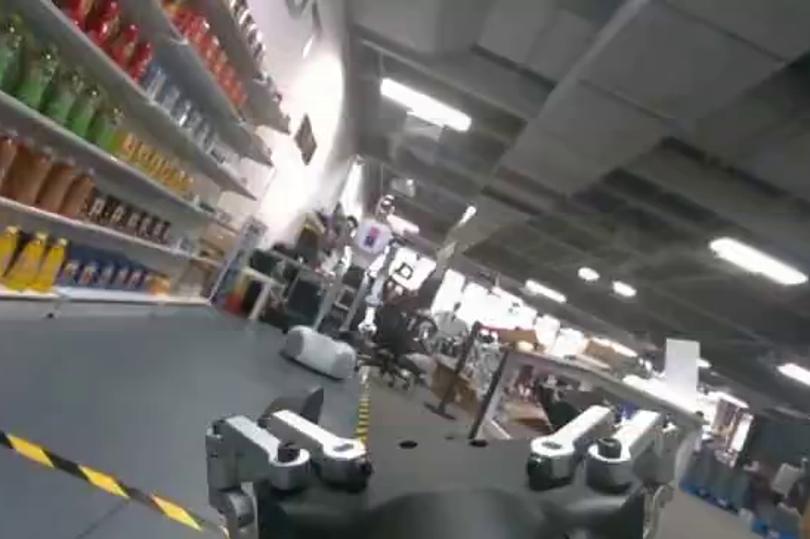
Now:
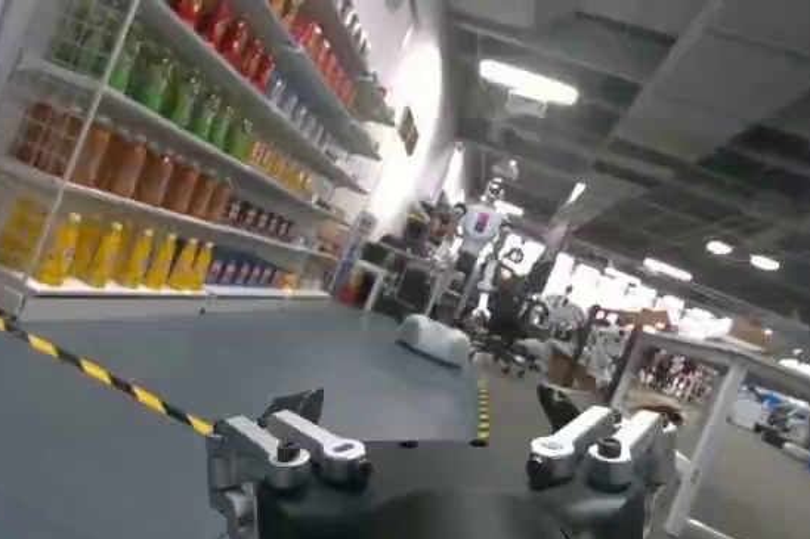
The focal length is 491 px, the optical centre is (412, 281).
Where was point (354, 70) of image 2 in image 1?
[246, 71]
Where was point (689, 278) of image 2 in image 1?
[563, 300]
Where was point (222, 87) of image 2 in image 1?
[87, 70]
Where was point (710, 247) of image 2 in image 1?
[581, 273]
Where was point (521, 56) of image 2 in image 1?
[419, 80]
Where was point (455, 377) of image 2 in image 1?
[340, 391]
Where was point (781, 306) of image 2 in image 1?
[637, 328]
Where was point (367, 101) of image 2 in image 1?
[260, 104]
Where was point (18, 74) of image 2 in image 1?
out of view
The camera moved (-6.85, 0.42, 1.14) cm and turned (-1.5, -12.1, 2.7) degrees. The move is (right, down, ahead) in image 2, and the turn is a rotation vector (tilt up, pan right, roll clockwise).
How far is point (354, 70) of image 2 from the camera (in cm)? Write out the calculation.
Match in image 1: (246, 71)
Lens distortion: small
Without the rotation = (246, 71) rotated by (1.5, 12.1, -2.7) degrees = (345, 72)
Parallax in x = 345 - 354 = -9 px, too small to triangulate
Depth ~ 325.9 cm
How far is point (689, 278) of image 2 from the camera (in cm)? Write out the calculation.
Match in image 1: (563, 300)
Lens distortion: small
Without the rotation = (563, 300) rotated by (1.5, 12.1, -2.7) degrees = (687, 278)
Parallax in x = 687 - 689 = -2 px, too small to triangulate
Depth ~ 763.4 cm
